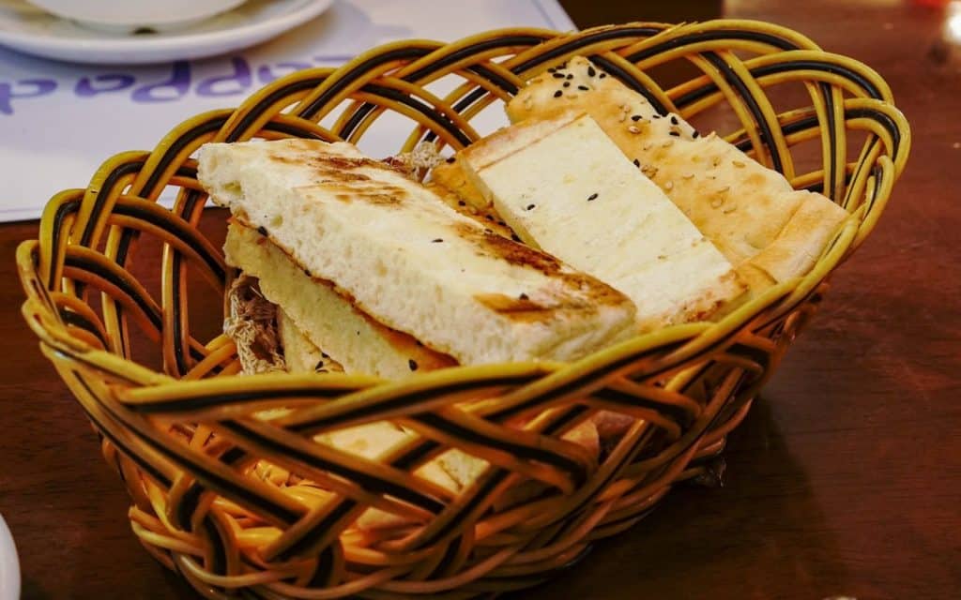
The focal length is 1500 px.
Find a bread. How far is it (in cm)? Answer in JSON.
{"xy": [413, 254], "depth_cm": 39.6}
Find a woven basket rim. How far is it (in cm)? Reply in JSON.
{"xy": [636, 341], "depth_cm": 33.5}
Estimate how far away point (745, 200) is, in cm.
45.4
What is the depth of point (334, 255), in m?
0.412
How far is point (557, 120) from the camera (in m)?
0.488
